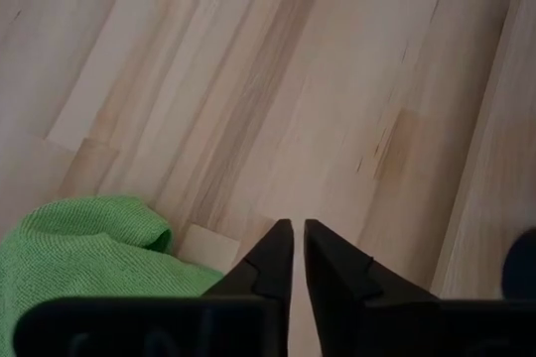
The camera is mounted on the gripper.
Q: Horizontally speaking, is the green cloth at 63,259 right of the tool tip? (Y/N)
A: N
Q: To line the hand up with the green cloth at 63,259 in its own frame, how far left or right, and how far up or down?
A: The gripper should go 13.1 cm left and 4.9 cm down.
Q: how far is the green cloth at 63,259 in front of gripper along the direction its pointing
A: Around 6.0 cm forward.
